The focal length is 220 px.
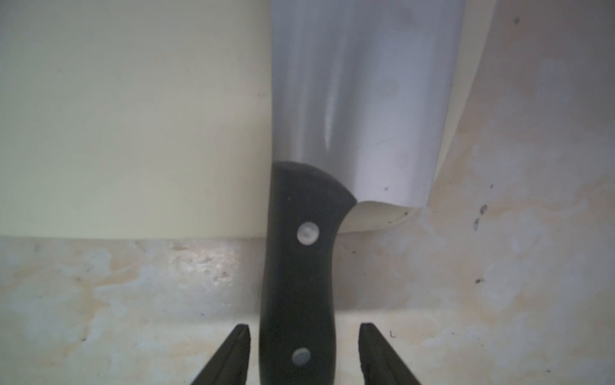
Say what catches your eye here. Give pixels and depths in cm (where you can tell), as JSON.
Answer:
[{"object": "black handle", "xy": [298, 283], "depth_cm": 7.5}, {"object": "table", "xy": [515, 266], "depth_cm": 10.9}, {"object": "cutting board", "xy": [132, 116], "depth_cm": 7.4}, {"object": "knife", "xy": [359, 100]}]

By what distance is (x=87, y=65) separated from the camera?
0.07 m

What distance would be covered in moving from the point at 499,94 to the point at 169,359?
0.18 m

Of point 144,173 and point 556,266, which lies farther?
point 556,266

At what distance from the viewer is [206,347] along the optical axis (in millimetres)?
106

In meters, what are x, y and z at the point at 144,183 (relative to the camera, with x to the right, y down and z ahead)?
(-0.060, -0.005, 0.080)

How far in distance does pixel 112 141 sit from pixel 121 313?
0.07 m

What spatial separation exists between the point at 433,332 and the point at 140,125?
16.1 centimetres

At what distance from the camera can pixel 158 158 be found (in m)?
0.08

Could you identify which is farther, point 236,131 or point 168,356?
point 168,356

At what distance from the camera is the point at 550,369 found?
133mm

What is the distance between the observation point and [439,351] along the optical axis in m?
0.12

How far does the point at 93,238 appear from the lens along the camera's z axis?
0.09 metres

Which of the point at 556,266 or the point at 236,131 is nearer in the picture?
the point at 236,131

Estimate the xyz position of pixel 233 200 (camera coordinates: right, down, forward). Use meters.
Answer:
(-0.028, 0.001, 0.086)

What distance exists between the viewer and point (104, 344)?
10.1cm

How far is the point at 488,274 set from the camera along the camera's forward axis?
0.358 feet

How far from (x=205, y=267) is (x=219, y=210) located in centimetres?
2.6
